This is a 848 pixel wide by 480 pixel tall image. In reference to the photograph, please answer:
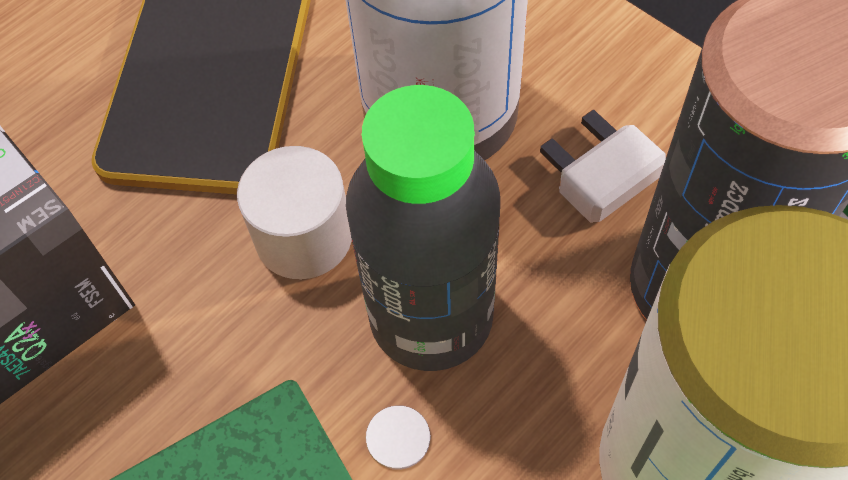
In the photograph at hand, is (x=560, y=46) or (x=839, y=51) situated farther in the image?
(x=560, y=46)

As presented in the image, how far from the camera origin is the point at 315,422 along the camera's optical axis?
30.6 cm

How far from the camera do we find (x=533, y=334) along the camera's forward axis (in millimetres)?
356

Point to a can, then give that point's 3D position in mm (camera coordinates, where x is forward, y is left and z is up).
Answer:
(753, 128), at (240, -81, 27)

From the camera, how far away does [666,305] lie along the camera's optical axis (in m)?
0.23

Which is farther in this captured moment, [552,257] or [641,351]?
[552,257]

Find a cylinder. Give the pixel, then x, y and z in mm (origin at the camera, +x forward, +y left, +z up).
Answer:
(295, 211), at (344, 45, 10)

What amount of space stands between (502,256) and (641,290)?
5.5 cm

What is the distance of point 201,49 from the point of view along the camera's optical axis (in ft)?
1.36

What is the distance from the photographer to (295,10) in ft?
1.39

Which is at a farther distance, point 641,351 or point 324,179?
point 324,179

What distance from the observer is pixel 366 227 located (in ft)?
0.92

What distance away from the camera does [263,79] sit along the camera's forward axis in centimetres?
40.7

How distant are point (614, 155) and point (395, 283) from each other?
124mm

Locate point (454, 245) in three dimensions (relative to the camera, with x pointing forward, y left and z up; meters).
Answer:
(0.277, -0.009, -0.002)

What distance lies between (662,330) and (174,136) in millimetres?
237

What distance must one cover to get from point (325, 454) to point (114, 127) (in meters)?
0.18

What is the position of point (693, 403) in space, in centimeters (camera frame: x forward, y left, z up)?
(22.0, -6.1, -3.7)

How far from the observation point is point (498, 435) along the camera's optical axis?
0.34m
